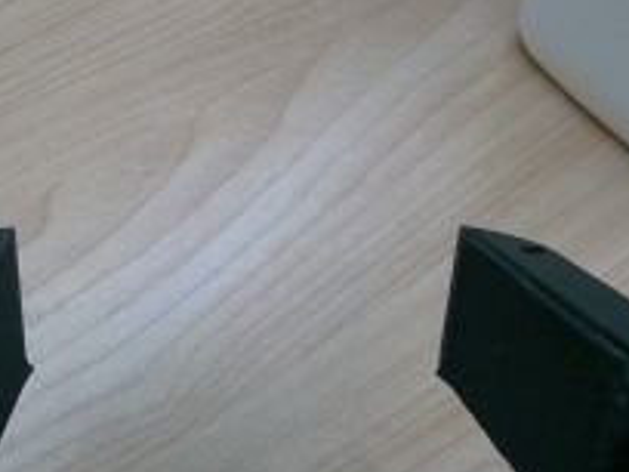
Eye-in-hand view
### What's the distance to pixel (100, 396) from the camera position, in m?
0.157m.

### Let me know the depth of pixel (417, 273). Measure in m.
0.190m.

### Where along the depth axis is pixel (266, 208), counting from the camera, in m?
0.195m.

### Estimate how far from the lens pixel (260, 402) is. Measure in m.
0.162m.

### what depth is pixel (235, 214) at
Measure in m.
0.192m.

### Guess how far pixel (371, 427) is from the lens. Measure in m.
0.163m.

